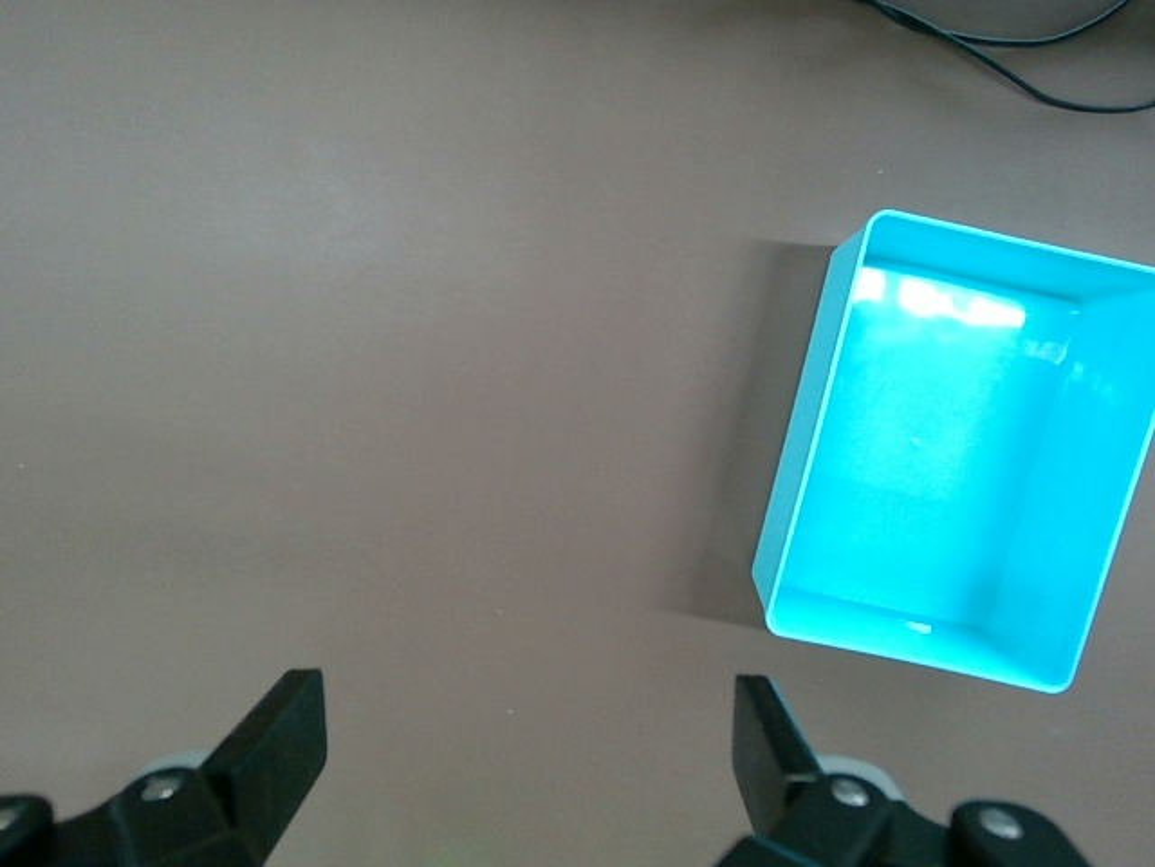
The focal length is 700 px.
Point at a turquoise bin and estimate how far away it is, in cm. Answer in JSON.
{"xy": [968, 438], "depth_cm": 60.4}
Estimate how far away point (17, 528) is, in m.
0.641
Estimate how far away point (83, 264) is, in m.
0.610
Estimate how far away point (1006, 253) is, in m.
0.510
